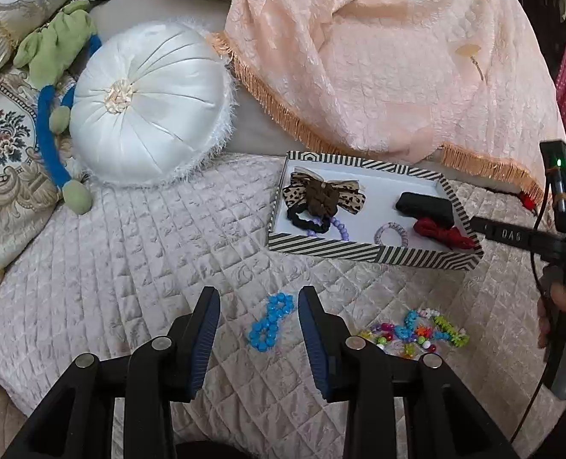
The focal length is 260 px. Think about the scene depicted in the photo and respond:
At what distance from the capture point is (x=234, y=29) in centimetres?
40.5

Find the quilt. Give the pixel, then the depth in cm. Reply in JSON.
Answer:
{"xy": [132, 247], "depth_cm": 35.2}

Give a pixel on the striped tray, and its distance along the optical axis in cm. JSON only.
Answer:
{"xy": [371, 250], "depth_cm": 32.9}

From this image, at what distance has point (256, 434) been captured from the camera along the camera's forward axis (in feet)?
0.63

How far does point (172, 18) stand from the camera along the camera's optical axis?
0.42 meters

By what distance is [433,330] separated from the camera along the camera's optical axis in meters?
0.27

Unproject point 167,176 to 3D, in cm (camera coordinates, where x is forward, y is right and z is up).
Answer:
(44.9, -21.5, 10.0)

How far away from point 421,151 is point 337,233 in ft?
0.94

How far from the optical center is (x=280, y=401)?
0.21m

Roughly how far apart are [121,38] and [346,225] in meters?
0.58

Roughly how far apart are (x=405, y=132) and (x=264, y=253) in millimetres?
365

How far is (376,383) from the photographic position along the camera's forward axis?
0.199 ft

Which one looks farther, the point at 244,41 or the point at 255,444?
the point at 244,41

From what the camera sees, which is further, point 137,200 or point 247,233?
point 137,200

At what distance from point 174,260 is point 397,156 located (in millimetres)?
462

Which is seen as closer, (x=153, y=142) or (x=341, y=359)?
(x=341, y=359)

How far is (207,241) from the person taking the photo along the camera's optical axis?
37.1 cm

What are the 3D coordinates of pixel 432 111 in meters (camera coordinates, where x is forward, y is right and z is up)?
(0.433, 0.309, 0.236)

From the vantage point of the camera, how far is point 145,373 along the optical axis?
59mm
